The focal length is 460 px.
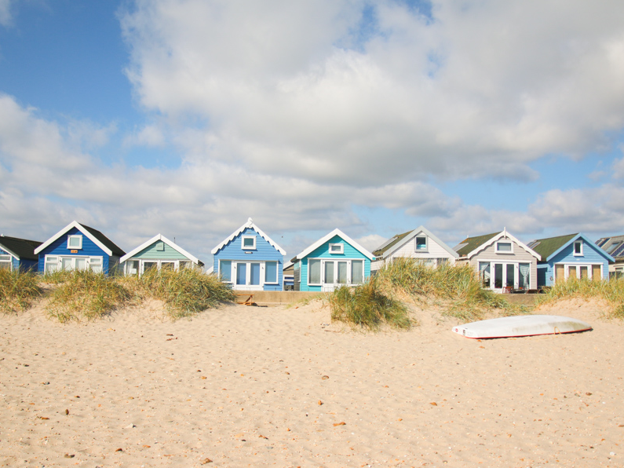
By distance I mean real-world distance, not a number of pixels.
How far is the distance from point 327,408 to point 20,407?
4669mm

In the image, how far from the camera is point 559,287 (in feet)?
58.0

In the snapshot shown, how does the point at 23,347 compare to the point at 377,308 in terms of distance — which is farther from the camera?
the point at 377,308

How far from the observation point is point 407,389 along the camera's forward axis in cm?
849

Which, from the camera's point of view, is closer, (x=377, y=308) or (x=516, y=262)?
(x=377, y=308)

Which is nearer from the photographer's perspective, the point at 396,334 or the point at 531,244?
the point at 396,334

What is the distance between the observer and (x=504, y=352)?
11.1 m

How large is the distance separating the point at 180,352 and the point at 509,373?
7.16 m

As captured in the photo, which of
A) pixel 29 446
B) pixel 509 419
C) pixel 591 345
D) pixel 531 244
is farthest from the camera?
pixel 531 244

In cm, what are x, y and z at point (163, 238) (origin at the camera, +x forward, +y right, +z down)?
(2910, -951, 28)

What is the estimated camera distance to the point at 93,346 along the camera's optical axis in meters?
10.7

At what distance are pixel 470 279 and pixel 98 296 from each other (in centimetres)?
1213

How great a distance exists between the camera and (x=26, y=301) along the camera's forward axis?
13.8 metres

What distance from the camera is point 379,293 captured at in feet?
46.5

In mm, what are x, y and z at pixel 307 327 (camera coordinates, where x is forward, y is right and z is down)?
(13072, -137, 2660)

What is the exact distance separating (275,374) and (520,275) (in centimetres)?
2694

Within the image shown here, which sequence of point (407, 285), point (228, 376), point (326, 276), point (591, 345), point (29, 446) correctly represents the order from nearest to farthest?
point (29, 446) < point (228, 376) < point (591, 345) < point (407, 285) < point (326, 276)

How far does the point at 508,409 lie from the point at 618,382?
3.17 metres

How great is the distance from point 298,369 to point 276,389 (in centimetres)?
127

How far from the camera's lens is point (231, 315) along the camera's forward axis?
1409 centimetres

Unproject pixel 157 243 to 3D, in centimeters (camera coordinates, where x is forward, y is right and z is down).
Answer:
(2918, -994, 59)

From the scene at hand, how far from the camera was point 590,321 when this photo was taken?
1474 centimetres

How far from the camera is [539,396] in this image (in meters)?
8.24
